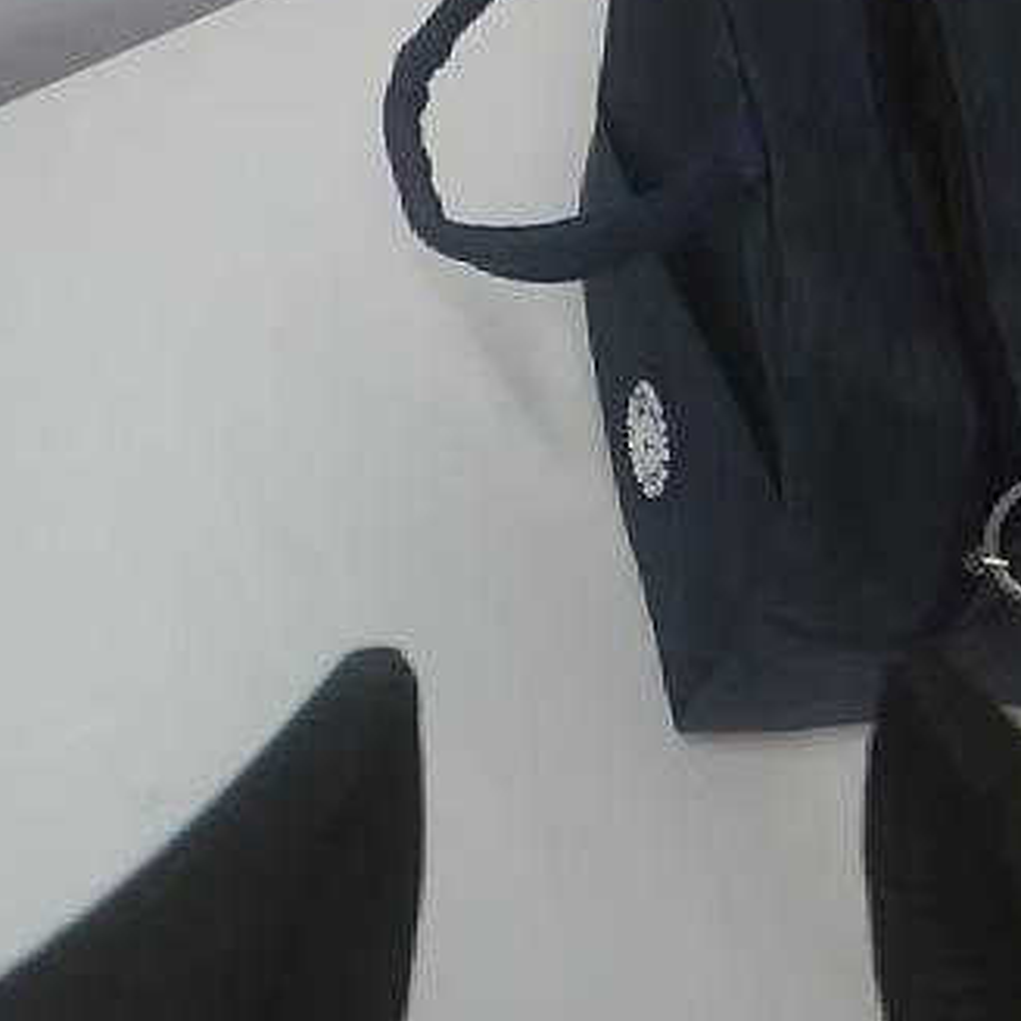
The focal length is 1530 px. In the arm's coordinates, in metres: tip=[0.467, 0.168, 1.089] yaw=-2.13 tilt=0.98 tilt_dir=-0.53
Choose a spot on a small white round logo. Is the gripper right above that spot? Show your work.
Small white round logo: at (645, 403)
Where the gripper would land: below the picture
Offset right in the picture ≈ -0.003 m
Offset up in the picture ≈ 0.200 m
Picture right, in the arm's axes = (cos(yaw), sin(yaw)) = (cos(-2.13), sin(-2.13)) = (-0.531, -0.848)
Picture up, in the arm's axes = (-sin(yaw), cos(yaw)) = (0.848, -0.531)
Move = offset right × picture right + offset up × picture up = -0.003 × (-0.531, -0.848) + 0.200 × (0.848, -0.531) = (0.171, -0.104) m
New position = tip + move = (0.467, 0.168) + (0.171, -0.104) = (0.638, 0.064) m
Distance to move = √(0.171² + (-0.104)²) = 0.200 m
Lined up (within 0.02 m)? 0.200 ≥ 0.02, so no
